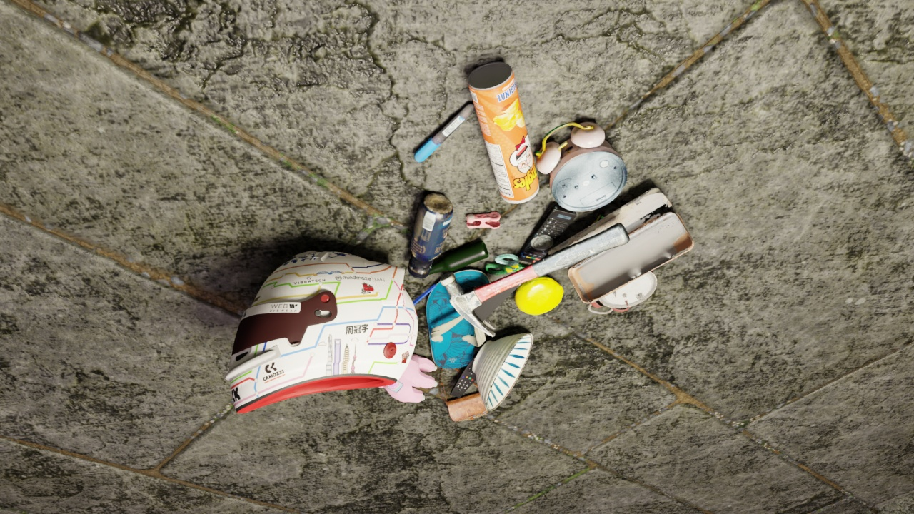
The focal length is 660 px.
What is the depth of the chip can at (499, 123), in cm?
94.8
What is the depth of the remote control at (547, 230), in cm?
113.1
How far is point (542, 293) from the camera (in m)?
1.210
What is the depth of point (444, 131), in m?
0.954
